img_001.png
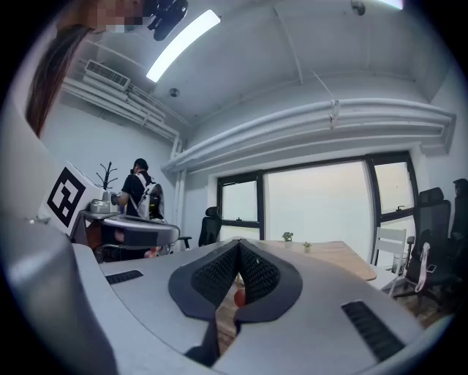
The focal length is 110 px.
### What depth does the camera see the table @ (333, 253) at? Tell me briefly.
Estimated at 0.7 m.

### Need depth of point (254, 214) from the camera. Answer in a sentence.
Its depth is about 1.8 m.

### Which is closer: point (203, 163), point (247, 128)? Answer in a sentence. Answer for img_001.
Point (247, 128) is closer to the camera.

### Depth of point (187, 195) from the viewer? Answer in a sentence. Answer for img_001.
It's 2.3 m away.

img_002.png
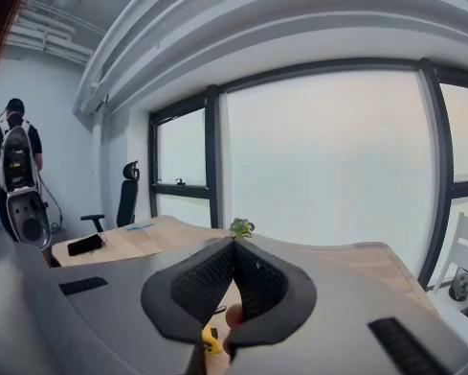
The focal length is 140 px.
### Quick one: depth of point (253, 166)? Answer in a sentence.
It's 1.0 m away.

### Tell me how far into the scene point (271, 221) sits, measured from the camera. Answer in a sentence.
I'd estimate 1.0 m.

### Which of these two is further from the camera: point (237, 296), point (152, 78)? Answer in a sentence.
The more distant is point (152, 78).

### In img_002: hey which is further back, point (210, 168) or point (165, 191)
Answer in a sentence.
Point (165, 191) is deeper.

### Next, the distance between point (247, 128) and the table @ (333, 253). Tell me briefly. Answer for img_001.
Around 1.4 m, point to point.

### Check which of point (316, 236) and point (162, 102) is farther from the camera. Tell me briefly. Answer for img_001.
Probably point (162, 102).

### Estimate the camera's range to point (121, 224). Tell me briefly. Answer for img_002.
Looks like 1.1 m.

